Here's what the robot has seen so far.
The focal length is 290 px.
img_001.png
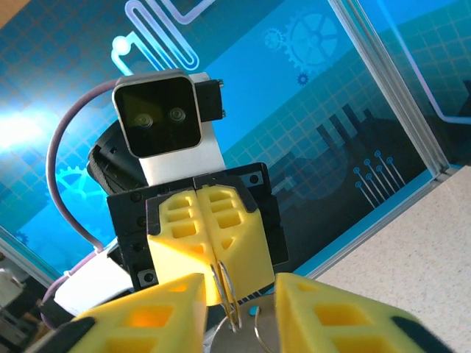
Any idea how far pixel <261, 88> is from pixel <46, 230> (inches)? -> 26.4 in
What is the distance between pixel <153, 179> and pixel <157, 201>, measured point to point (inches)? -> 1.3 in
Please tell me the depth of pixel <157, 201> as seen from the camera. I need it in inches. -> 5.8 in
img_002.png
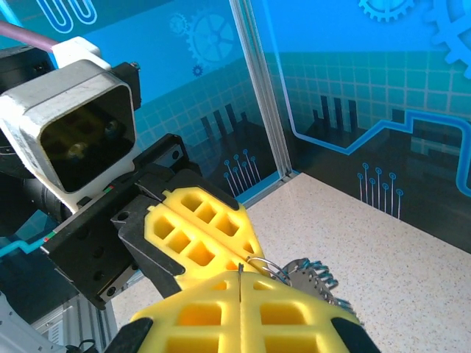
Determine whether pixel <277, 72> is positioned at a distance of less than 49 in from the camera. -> yes
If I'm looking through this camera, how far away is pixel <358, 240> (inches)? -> 27.4 in
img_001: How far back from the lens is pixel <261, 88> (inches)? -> 28.3 in
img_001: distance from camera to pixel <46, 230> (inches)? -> 29.6 in
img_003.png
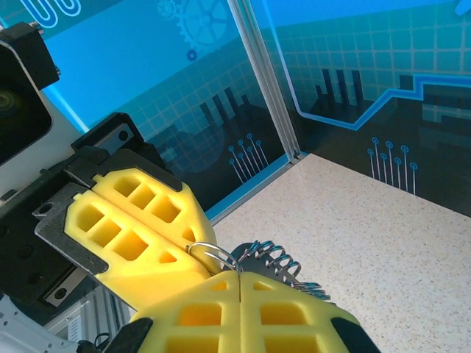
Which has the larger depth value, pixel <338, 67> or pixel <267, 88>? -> pixel <267, 88>
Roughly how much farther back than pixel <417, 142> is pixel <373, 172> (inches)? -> 6.6 in
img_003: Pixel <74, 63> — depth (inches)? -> 25.0 in
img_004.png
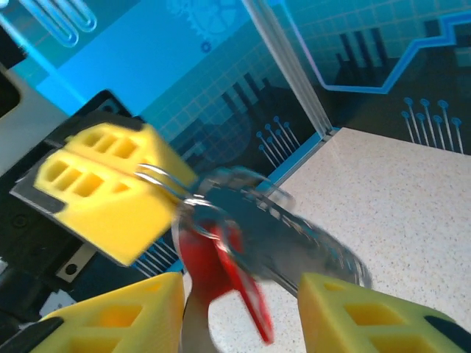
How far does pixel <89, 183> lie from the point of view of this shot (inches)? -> 4.3 in
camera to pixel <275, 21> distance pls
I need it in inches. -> 30.4 in
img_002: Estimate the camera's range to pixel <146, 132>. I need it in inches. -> 30.5 in
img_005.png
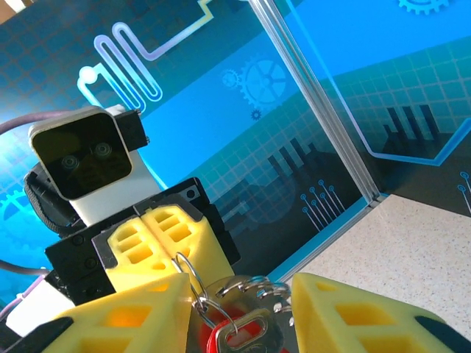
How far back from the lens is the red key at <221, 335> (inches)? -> 3.9 in
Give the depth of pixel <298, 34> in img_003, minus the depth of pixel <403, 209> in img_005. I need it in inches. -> -4.4 in
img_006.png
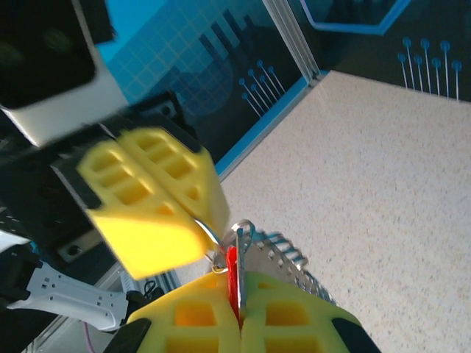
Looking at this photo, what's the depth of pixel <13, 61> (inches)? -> 4.3 in
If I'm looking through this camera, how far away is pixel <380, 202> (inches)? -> 21.4 in
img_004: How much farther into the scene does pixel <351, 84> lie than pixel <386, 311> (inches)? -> 25.7 in
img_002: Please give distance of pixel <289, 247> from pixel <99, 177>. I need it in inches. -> 25.6 in
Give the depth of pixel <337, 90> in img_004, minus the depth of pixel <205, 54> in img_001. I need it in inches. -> 4.2 in
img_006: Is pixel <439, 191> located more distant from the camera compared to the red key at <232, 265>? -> yes
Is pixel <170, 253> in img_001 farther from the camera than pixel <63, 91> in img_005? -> no
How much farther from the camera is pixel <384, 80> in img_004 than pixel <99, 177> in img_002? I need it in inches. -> 18.6 in
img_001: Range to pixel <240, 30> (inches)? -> 26.7 in
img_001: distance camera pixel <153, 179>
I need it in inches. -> 7.0 in
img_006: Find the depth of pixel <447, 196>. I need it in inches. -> 19.1 in
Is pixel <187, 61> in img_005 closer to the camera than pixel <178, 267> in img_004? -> yes
